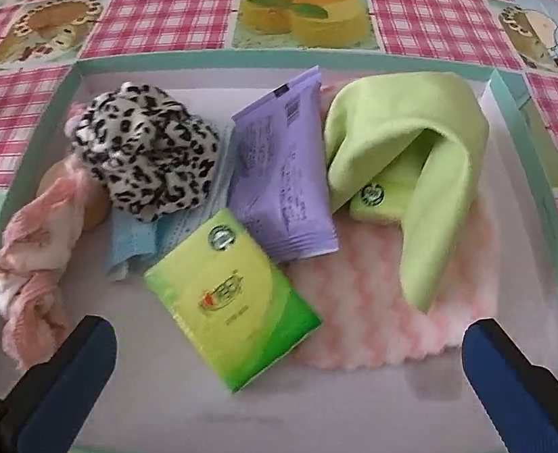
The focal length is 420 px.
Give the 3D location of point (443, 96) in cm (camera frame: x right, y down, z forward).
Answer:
(6.3, -4.9, 14.5)

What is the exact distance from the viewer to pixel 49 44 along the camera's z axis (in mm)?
312

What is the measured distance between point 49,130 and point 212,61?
0.115m

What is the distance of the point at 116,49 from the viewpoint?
0.982 feet

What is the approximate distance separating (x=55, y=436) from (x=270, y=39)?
30.0cm

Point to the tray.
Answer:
(279,418)

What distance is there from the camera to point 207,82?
26.5 centimetres

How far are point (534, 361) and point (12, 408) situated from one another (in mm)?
215

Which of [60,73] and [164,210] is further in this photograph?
[60,73]

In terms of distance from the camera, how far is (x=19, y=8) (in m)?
0.348

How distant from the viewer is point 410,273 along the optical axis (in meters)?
0.155

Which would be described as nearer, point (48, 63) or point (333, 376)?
point (333, 376)

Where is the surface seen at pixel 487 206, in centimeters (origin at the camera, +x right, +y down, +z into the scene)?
(10.3, -0.8, 18.7)

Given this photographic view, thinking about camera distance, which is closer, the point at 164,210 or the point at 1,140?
the point at 164,210

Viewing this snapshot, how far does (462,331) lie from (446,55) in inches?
8.96

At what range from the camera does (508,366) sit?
0.259 ft

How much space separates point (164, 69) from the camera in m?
0.256

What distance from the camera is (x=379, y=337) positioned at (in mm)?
181
